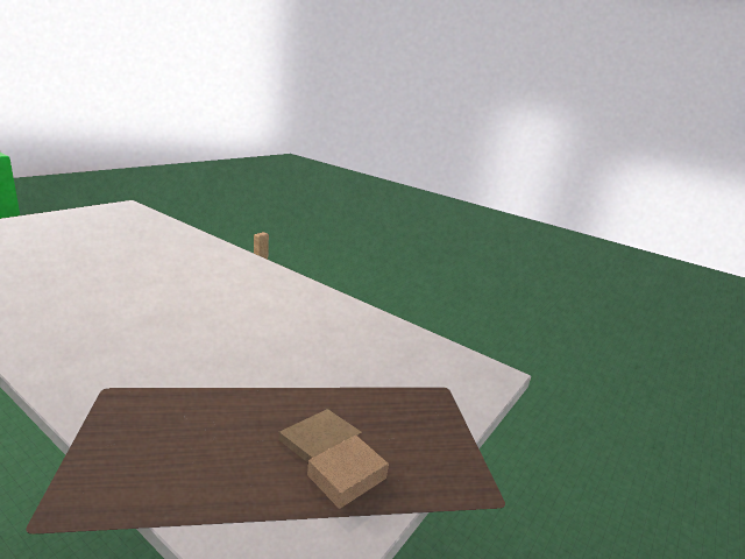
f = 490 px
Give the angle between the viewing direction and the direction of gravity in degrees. 66°
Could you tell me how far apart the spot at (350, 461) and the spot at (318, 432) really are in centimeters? 8.9 centimetres
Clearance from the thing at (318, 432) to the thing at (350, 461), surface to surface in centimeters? 0.6 centimetres
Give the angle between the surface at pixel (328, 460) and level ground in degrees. 0°
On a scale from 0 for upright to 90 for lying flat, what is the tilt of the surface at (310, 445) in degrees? 82°
